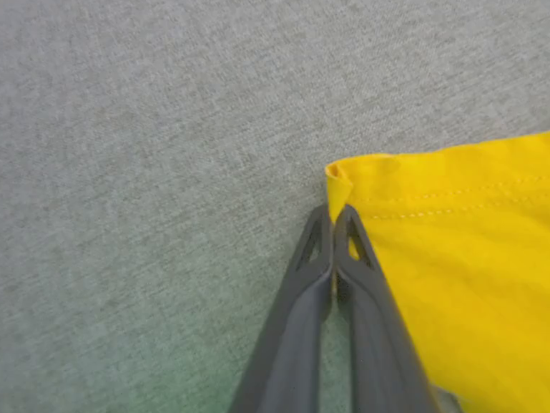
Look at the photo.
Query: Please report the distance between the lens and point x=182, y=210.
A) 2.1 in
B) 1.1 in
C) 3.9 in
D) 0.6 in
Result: C
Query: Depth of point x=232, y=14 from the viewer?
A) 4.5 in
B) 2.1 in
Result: A
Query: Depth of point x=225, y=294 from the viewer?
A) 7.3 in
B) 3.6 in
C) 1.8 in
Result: B
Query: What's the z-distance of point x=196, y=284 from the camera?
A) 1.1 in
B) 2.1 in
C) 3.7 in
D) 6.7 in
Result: C
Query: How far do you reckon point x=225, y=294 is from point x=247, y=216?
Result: 0.8 in
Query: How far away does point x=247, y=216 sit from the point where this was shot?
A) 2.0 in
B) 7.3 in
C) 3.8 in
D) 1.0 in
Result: C
